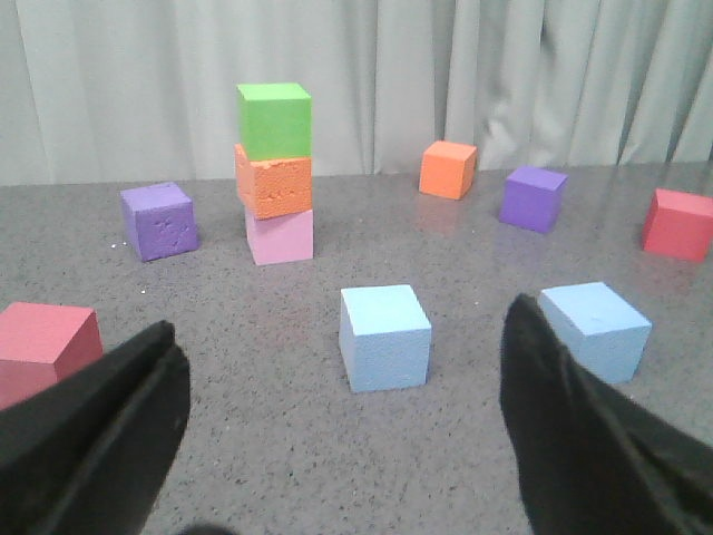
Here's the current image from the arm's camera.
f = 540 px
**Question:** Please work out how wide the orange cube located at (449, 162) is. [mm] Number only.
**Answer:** 76

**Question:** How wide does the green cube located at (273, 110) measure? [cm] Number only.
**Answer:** 6.6

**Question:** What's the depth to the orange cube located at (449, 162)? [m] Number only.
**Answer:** 0.730

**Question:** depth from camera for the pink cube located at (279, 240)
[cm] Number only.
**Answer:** 57.1

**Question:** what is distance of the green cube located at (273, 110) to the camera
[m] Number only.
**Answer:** 0.501

